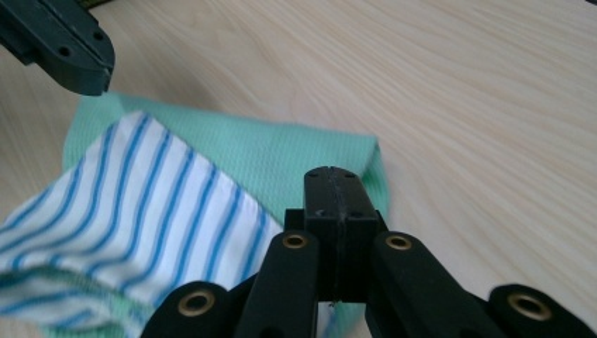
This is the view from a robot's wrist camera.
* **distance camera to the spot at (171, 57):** 23.9 cm.
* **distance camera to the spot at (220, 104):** 20.7 cm.
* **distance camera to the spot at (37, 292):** 14.2 cm.
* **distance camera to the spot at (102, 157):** 17.5 cm.
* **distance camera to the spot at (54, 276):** 14.4 cm.
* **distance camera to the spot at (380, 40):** 23.4 cm.
